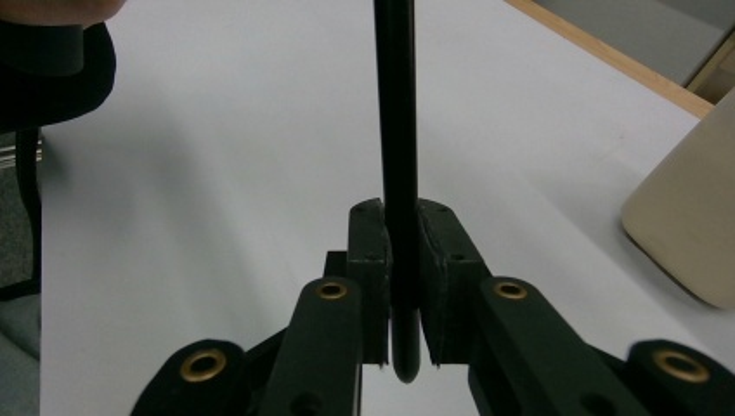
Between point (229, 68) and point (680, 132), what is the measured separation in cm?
39.1

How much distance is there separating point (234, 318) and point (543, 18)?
544 mm

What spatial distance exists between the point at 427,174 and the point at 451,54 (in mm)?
181

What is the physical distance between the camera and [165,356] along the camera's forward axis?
6.42 inches

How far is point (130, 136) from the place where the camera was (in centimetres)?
25.1

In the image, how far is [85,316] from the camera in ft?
0.559

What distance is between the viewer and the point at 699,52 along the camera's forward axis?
1.124m

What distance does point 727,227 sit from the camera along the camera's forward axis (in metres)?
0.183

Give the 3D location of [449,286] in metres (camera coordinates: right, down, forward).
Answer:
(0.016, 0.015, 0.073)

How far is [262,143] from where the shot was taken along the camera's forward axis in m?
0.261

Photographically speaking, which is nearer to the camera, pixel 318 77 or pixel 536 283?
pixel 536 283

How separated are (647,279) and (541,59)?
260 millimetres

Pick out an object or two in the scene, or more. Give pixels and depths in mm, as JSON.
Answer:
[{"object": "cream square cup", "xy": [689, 227], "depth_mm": 198}]

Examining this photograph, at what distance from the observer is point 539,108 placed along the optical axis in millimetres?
326

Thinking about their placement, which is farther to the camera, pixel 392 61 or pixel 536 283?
pixel 536 283

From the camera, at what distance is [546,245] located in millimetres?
226

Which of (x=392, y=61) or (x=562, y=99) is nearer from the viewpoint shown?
(x=392, y=61)

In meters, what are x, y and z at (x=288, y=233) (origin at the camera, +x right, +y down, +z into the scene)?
(-0.044, 0.014, 0.213)
